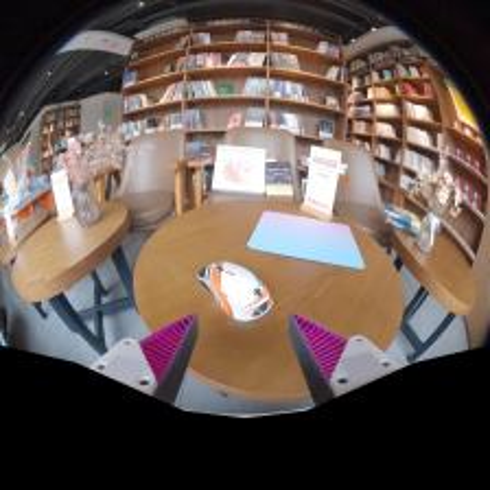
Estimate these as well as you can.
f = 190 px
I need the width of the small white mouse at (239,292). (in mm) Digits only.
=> 67
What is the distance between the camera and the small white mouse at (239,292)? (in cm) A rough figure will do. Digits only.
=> 25
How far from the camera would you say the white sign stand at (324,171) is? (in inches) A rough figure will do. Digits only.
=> 20
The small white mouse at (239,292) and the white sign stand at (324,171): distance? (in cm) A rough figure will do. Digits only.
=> 44
